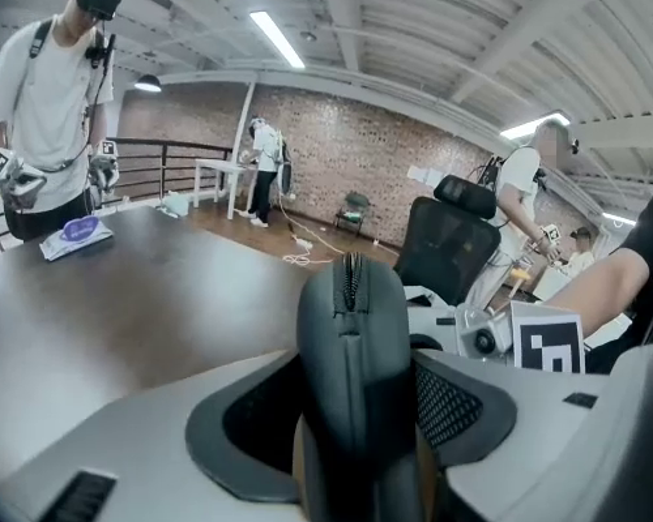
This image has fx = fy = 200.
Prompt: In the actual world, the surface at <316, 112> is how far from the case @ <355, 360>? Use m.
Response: 4.04 m.

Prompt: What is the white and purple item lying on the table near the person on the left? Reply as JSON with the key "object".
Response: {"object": "soft packet, like a pack of wipes"}

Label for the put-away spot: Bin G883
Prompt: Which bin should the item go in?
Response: Bin G883

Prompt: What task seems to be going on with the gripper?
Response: The gripper seems to be picking up or moving a dark zipped item at the table.

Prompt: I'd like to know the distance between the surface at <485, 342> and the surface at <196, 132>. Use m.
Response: 5.42 m.

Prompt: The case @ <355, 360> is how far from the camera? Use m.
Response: 0.09 m.

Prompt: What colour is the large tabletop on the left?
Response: Dark brown

